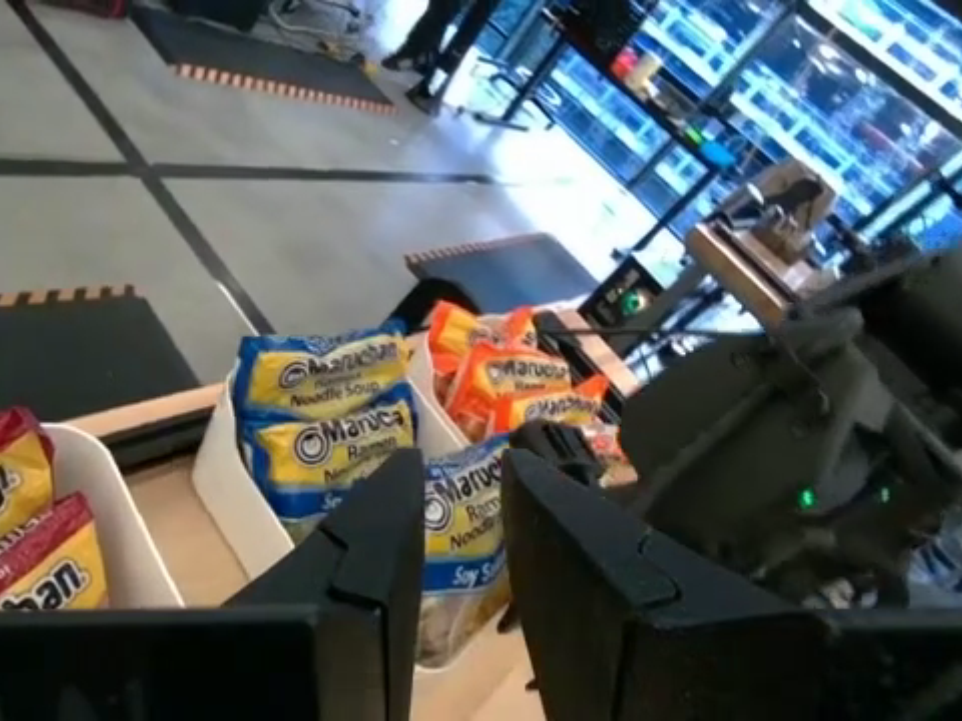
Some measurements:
How far to the left or right of where the gripper is pointing is the blue Maruchan packet at (x=309, y=377) (centimetres)?
=> 6.5 to the left
How far should the hand move laterally to line up with the orange packet at (x=578, y=403) (centimetres)?
=> 12.6 to the right
After a 60 centimeters push forward along its pointing axis, is the end effector still shy of the orange packet at (x=578, y=403)? Answer yes or no.
=> No
Would the hand remain short of the blue Maruchan packet at (x=309, y=377) following a 10 centimeters forward move along its axis? Answer yes or no.
=> Yes
